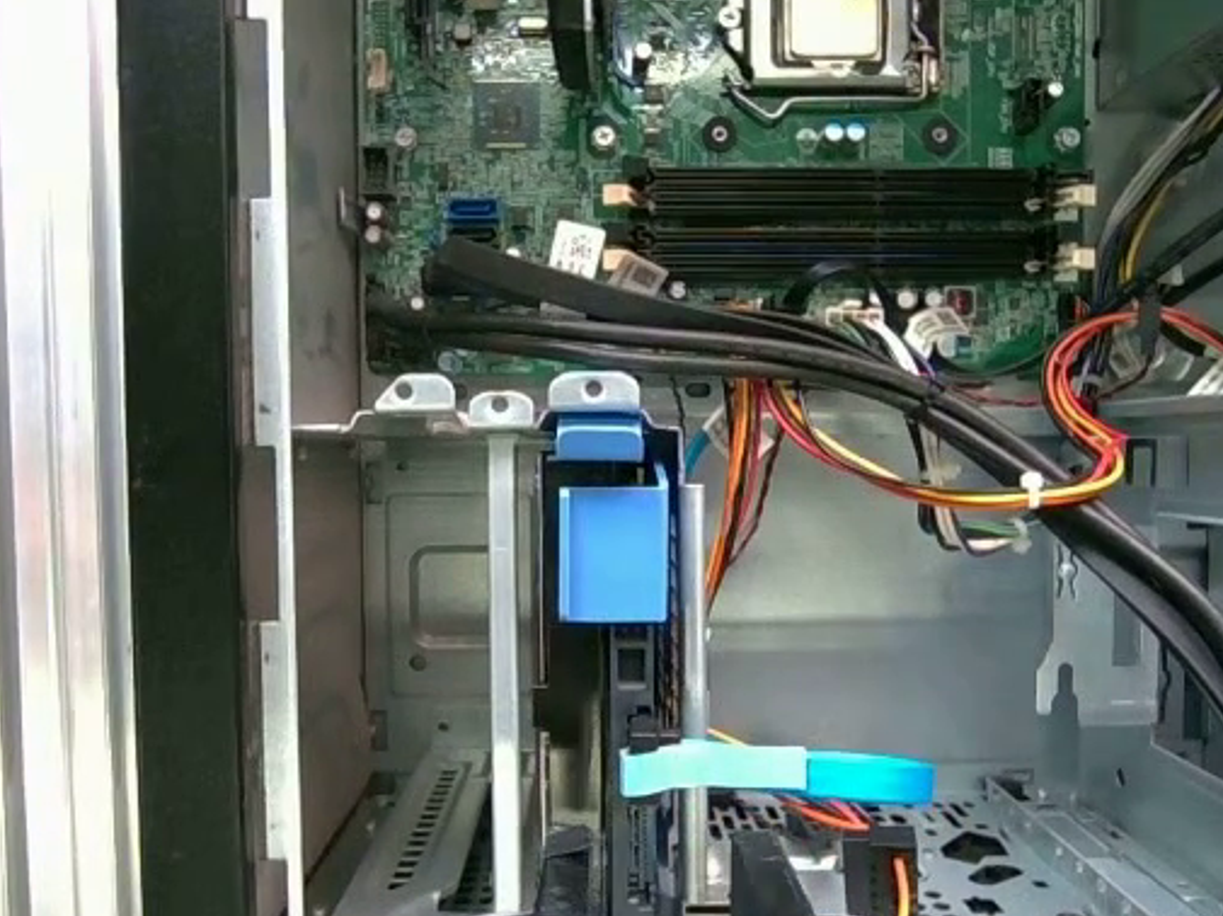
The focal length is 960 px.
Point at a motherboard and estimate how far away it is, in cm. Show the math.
Position in the image: (713, 100)
Edges: (362, 132), (1083, 132)
Apparent span = 1083 - 362 = 721 px
True span ≈ 24.3 cm
Depth = focal length × true span / apparent span = 960 × 24.3 / 721 = 32.4 cm
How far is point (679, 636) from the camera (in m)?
0.197
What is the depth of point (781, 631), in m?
0.344
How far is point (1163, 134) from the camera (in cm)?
33.2
